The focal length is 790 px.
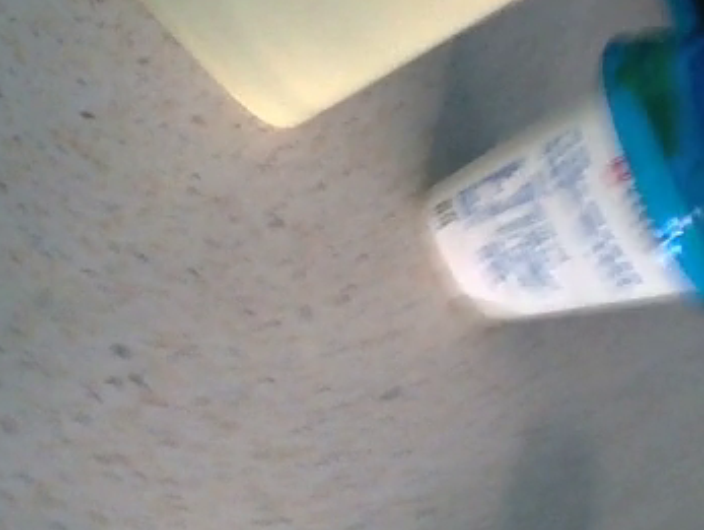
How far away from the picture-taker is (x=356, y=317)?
0.932 feet

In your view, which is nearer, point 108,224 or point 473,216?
point 108,224

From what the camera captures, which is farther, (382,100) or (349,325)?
(382,100)

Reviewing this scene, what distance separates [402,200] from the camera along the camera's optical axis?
1.060 feet

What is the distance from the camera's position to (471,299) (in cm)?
32.9

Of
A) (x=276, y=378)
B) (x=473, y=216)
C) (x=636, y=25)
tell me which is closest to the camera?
(x=276, y=378)

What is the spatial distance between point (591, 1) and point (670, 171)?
300 millimetres

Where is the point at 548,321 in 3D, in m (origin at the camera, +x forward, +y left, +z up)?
(0.375, -0.091, -0.027)

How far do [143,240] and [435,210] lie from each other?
134 millimetres

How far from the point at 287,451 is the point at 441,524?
7.6cm

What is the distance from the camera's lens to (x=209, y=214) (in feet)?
0.820

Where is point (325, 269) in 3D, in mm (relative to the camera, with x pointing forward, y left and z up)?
(280, 10, -2)

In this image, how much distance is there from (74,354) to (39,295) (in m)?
0.018

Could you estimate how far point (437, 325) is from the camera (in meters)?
0.315

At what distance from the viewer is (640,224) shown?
0.264m

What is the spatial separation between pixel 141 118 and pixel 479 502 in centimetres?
18.8

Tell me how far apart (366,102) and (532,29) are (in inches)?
6.54

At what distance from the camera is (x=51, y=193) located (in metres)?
0.213

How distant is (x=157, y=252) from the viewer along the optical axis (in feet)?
0.760

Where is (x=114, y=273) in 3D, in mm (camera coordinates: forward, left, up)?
(219, 67, -2)

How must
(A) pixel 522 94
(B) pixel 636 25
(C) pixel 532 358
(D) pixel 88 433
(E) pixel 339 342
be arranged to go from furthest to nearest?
(B) pixel 636 25, (A) pixel 522 94, (C) pixel 532 358, (E) pixel 339 342, (D) pixel 88 433

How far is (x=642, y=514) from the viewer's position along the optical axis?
387 millimetres

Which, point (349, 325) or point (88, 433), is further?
point (349, 325)
